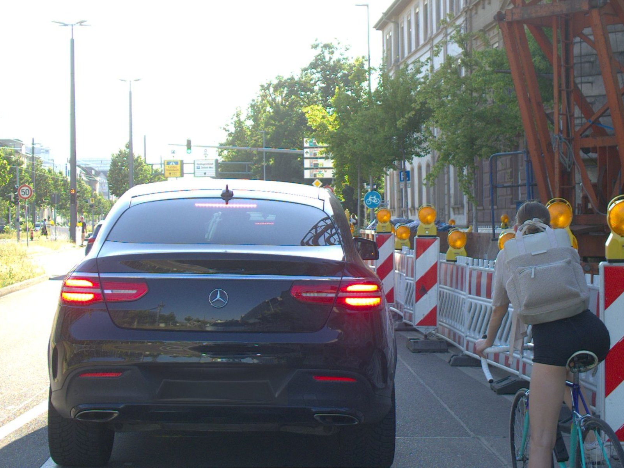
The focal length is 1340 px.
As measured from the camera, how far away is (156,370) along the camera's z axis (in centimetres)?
689

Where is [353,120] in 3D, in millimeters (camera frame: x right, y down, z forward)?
(1672, -4577, 54129)

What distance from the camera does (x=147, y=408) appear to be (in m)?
6.94

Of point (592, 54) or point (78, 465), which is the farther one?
point (592, 54)

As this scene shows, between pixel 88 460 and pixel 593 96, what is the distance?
10649mm

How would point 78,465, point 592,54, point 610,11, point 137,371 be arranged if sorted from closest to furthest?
point 137,371, point 78,465, point 610,11, point 592,54

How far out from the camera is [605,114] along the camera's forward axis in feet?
55.2

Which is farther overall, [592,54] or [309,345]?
[592,54]

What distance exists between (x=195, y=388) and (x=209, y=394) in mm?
155

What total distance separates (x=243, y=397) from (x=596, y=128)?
11.7 meters

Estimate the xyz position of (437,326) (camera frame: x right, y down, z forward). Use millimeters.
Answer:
(1443, 1054, 15412)

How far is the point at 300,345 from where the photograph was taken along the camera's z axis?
697 centimetres

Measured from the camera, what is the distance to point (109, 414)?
23.0ft

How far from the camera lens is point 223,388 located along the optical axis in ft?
22.7

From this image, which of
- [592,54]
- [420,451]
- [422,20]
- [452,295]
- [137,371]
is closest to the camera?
[137,371]

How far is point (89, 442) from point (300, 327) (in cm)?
146

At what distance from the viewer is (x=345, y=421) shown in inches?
276

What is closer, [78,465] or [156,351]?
[156,351]

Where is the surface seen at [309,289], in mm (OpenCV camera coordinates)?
(-16, 290, 7066)

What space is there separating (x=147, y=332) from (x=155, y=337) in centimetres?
6

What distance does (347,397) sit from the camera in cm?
700

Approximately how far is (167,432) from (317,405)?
1.27 metres

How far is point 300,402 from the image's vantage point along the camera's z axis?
6.97m
